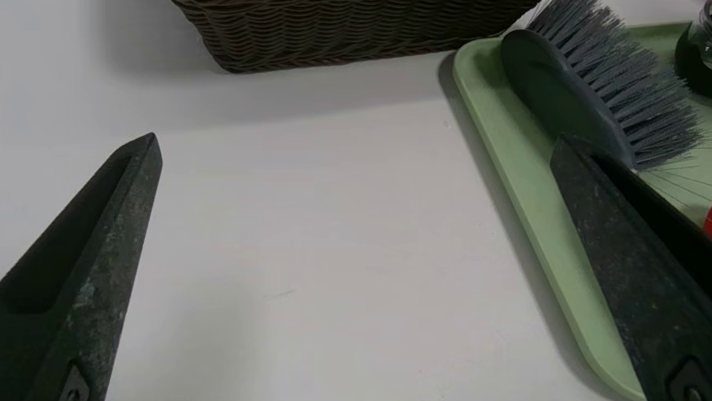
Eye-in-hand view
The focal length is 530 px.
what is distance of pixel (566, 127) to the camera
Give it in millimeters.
About 347 mm.
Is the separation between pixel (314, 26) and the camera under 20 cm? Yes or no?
No.
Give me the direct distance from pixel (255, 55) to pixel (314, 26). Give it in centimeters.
About 4.8 cm.
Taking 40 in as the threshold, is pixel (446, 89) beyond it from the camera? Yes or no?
No.
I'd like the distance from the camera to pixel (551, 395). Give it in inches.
About 10.9 in.
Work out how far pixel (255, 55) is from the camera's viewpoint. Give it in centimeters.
About 35.0 cm.
